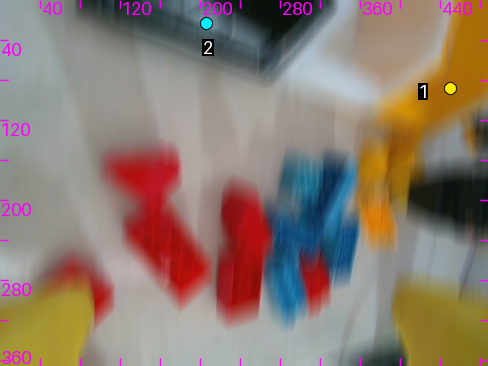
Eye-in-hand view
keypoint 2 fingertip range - 14 cm
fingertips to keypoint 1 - 23 cm right, 3 cm up, 26 cm forward
